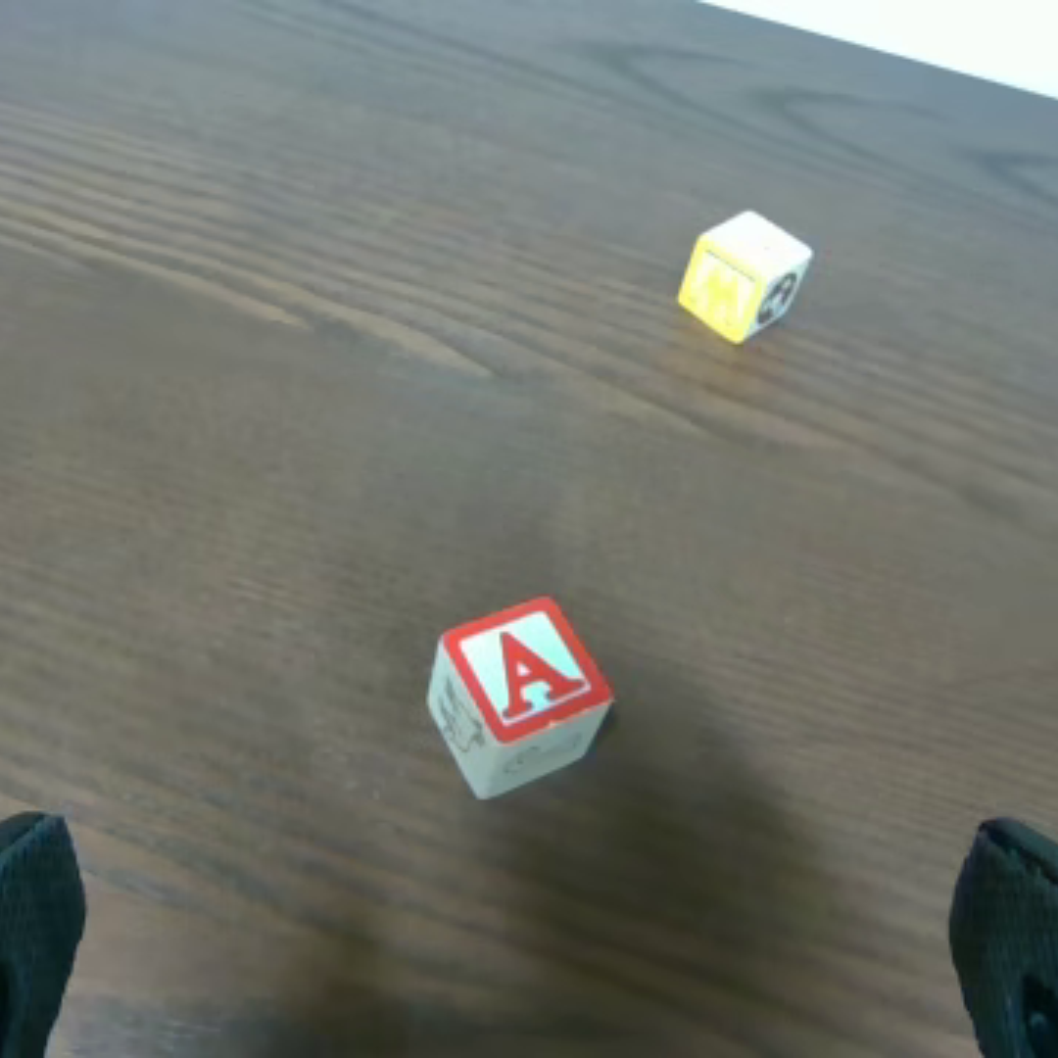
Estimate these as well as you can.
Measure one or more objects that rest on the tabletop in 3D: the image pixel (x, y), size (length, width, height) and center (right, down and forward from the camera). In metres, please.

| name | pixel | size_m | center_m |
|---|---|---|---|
| red letter block | [515, 697] | [0.033, 0.032, 0.030] | [-0.004, 0.042, 0.220] |

